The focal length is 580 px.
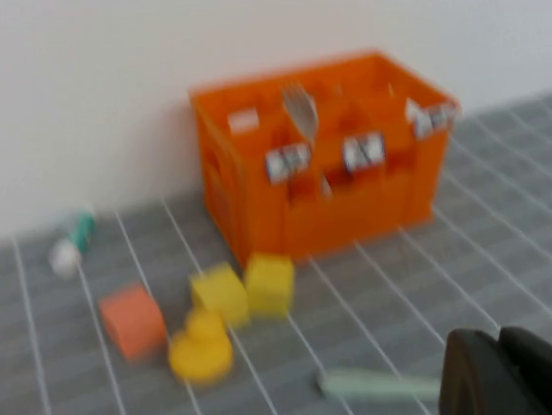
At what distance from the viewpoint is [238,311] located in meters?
0.469

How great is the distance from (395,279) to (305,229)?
0.305 ft

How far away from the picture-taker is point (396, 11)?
1.955 ft

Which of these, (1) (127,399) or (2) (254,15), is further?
(2) (254,15)

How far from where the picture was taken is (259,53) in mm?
558

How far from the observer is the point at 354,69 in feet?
1.933

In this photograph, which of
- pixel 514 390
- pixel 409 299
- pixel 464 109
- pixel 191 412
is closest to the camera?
pixel 514 390

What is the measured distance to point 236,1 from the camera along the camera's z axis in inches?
20.38

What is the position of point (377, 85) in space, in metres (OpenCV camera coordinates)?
(0.101, -0.121, 0.585)

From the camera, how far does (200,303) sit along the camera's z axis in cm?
45.8

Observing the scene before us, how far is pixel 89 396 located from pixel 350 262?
0.821 feet

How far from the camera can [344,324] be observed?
477 mm

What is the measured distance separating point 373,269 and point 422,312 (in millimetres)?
63

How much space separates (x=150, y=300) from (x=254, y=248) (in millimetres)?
98

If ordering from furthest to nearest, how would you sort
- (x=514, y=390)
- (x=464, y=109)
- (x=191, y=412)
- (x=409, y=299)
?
(x=464, y=109) → (x=409, y=299) → (x=191, y=412) → (x=514, y=390)

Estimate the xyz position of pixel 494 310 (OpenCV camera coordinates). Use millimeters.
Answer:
(181, 86, 486)

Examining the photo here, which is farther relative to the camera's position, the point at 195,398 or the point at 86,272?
the point at 86,272

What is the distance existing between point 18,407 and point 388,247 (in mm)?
340

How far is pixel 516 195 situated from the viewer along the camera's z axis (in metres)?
0.610

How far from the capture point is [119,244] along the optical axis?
1.860 feet

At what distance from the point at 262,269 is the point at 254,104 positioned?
17.1 centimetres

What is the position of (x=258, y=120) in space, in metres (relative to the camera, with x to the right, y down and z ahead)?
(-0.018, -0.085, 0.572)

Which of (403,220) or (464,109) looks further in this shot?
(464,109)
